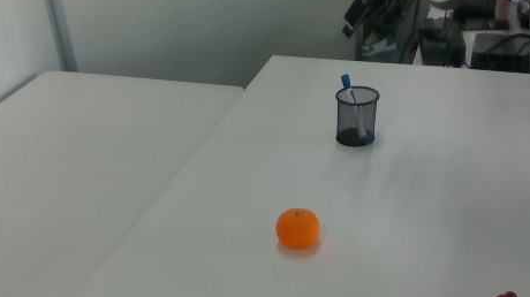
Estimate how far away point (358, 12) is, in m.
1.24
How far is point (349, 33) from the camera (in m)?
1.31
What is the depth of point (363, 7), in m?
1.22
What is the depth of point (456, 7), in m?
1.05
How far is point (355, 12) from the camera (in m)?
1.24
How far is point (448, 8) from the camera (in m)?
1.06
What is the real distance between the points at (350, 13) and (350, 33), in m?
0.06
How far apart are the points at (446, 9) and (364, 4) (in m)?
0.19
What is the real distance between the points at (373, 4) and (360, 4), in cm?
3.1
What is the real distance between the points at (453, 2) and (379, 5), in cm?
23.2
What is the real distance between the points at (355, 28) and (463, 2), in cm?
28.7
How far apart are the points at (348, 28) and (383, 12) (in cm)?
8.7
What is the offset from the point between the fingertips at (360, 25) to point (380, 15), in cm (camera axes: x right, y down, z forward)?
3.9, -1.9, -0.2
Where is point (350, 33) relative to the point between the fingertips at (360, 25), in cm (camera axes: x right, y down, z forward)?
-2.2, 2.4, -2.9
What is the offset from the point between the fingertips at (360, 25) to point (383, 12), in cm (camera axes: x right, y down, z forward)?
4.2, -2.3, -1.0
